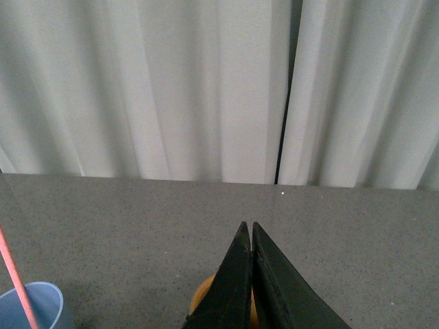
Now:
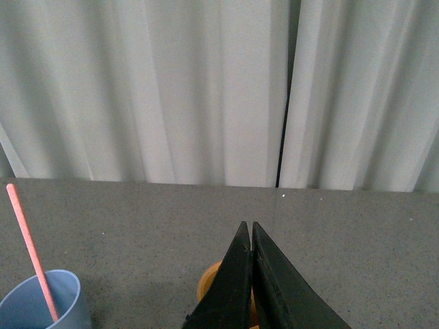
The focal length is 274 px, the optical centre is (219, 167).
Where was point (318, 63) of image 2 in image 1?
[322, 54]
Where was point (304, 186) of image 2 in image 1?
[304, 183]
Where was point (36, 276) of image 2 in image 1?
[14, 290]
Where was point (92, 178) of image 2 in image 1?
[83, 174]
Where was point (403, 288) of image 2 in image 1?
[408, 295]
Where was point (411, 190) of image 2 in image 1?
[415, 188]
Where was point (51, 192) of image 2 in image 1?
[40, 189]
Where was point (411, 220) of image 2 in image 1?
[415, 220]
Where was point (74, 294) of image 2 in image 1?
[57, 307]
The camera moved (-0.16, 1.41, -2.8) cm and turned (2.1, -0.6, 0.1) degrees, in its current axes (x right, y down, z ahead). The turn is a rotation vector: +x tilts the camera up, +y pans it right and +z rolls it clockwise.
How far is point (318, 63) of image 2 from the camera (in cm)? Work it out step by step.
Match in image 1: (322, 54)
Lens distortion: small
With the camera's turn undone = (322, 54) rotated by (-2.1, 0.6, -0.1) degrees = (324, 65)
Disparity in x = 324 - 318 = 6 px, too small to triangulate
Depth by eye ~ 50.1 cm
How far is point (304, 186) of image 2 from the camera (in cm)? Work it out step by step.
Match in image 1: (304, 183)
Lens distortion: small
With the camera's turn undone = (304, 183) rotated by (-2.1, 0.6, -0.1) degrees = (307, 193)
Disparity in y = 193 - 186 = 7 px, too small to triangulate
Depth by eye ~ 65.2 cm
